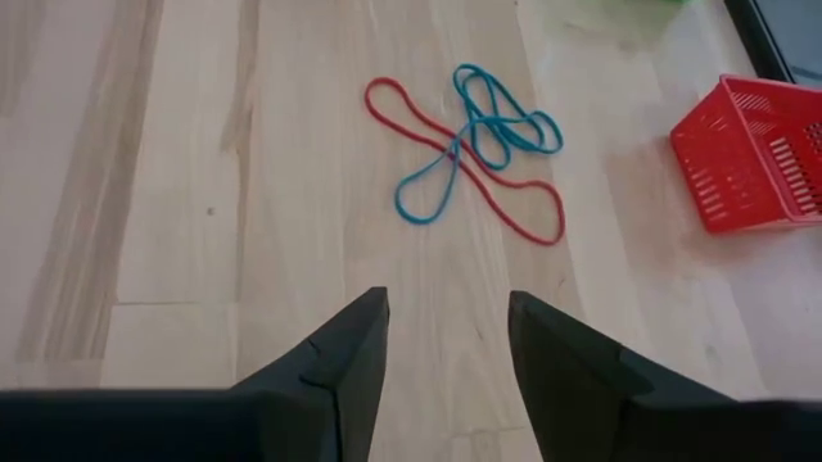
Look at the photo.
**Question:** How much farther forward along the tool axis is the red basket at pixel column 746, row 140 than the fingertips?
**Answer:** roughly 7.2 in

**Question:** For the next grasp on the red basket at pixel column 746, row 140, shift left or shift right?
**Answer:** right

